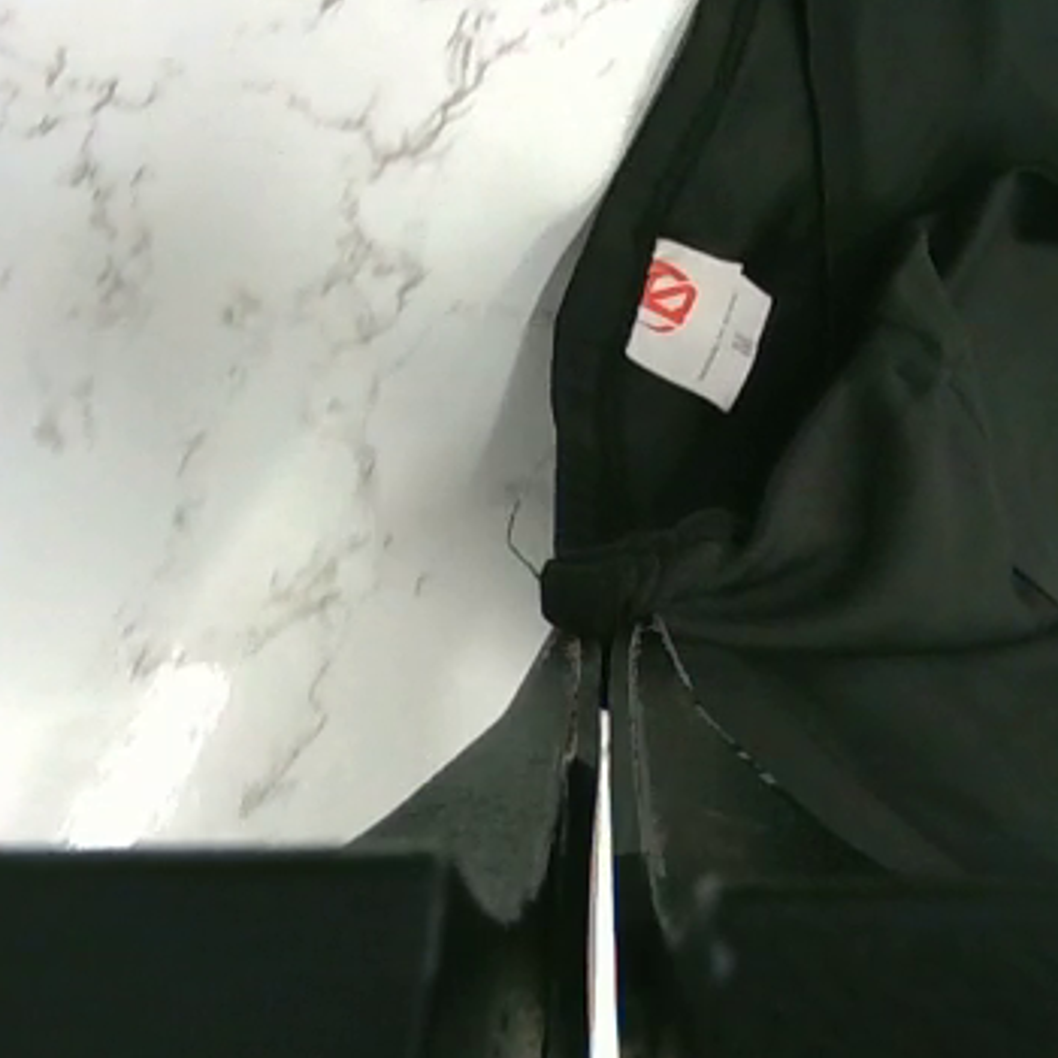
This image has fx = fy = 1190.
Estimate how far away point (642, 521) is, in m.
0.243
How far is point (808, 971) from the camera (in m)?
0.032
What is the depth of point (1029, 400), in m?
0.307
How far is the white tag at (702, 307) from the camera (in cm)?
24.7
